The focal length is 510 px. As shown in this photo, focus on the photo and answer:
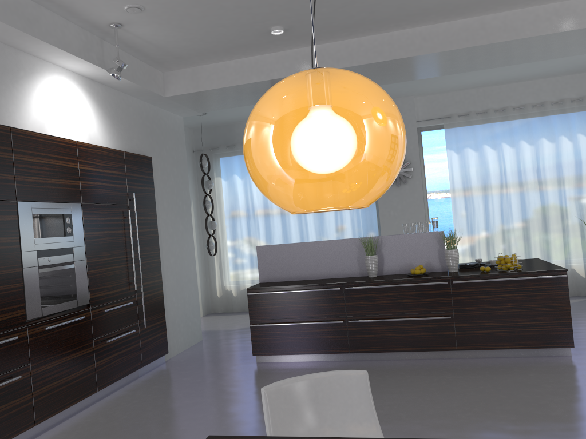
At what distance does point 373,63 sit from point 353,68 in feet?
0.79

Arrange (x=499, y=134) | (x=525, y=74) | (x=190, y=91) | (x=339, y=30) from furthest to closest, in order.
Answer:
1. (x=499, y=134)
2. (x=525, y=74)
3. (x=190, y=91)
4. (x=339, y=30)

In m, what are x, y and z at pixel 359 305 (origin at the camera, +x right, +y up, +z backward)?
(0.71, -0.92, -5.40)

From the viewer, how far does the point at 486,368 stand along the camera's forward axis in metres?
4.79

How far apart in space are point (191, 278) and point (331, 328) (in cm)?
247

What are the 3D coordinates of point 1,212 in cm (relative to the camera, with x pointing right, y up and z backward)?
(-224, 5, -389)

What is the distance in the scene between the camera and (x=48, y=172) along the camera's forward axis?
4.43m

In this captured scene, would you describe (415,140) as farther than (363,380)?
Yes

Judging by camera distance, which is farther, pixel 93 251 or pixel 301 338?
pixel 301 338

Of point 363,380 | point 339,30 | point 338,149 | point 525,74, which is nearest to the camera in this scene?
point 338,149

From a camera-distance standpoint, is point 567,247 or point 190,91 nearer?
point 190,91

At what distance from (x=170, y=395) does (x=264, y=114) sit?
4.41 metres

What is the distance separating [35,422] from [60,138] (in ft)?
7.95

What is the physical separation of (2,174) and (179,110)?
3197 millimetres

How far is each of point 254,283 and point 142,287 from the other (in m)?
3.78

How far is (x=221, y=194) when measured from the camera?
31.0 feet

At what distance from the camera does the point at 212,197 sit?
372 inches

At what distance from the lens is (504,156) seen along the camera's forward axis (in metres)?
8.25

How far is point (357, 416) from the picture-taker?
7.57ft

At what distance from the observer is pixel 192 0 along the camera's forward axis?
14.2 ft

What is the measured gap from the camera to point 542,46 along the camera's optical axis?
547cm

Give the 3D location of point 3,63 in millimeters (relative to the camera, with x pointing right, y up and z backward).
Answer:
(-2356, 1272, -4125)

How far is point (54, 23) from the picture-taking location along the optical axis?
432 cm
